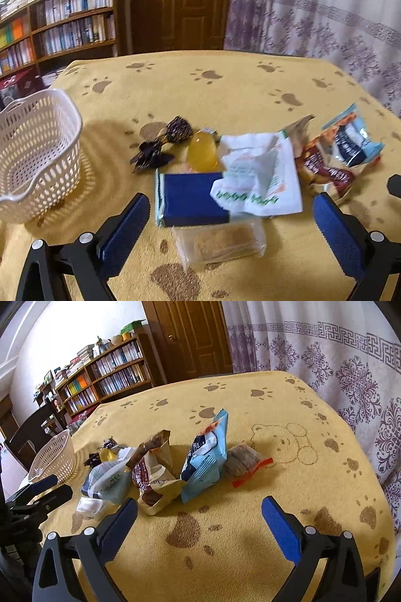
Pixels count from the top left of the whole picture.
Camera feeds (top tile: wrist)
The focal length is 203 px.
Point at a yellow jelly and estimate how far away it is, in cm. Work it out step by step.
Position in the image: (203, 151)
Edge pixels: (187, 152), (216, 152)
Apparent size = 216 − 187 = 29 px
Real size ≈ 3.0 cm
Distance from the camera = focal length × real size / apparent size = 203 × 3.0 / 29 = 21.0 cm
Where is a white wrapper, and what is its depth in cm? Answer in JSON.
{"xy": [259, 179], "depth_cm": 15.9}
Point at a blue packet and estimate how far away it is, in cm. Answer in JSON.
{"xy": [189, 199], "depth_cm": 17.9}
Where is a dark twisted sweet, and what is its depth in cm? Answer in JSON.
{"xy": [153, 155], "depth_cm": 20.7}
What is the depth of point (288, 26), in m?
0.961
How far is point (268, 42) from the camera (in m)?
1.058
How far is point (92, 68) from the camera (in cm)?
36.7
